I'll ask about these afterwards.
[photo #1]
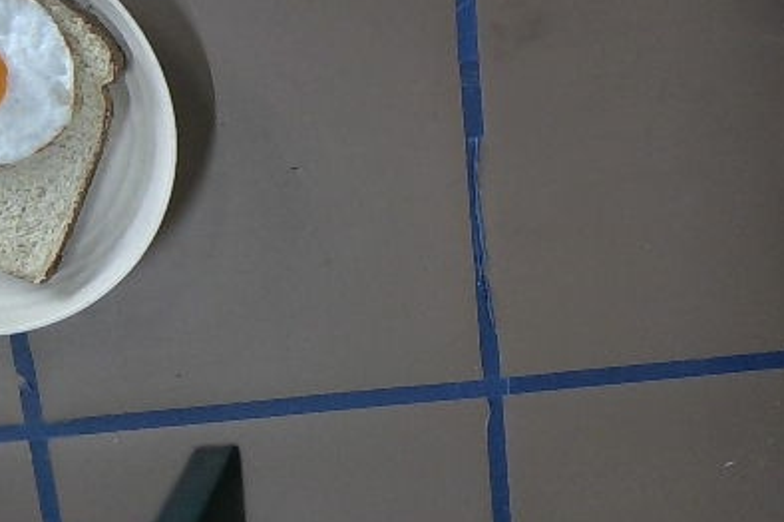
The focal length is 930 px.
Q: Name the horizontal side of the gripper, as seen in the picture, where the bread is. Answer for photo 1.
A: left
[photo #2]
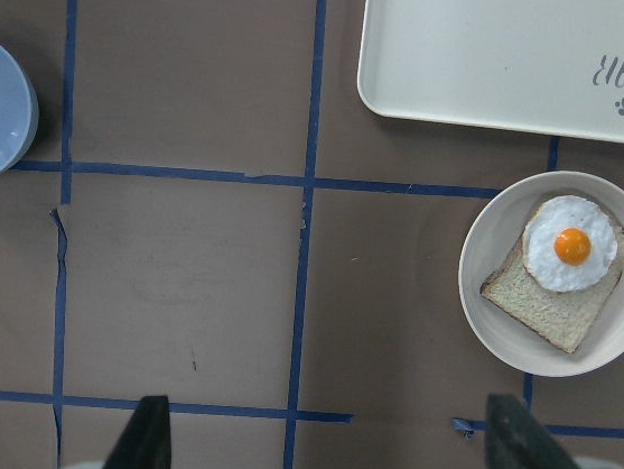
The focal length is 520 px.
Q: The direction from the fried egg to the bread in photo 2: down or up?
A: down
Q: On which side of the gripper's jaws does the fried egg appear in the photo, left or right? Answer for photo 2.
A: right
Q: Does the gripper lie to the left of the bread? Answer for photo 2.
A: Yes.
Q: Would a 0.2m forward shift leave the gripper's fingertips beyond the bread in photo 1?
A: No.
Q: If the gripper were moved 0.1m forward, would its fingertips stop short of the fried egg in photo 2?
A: Yes.
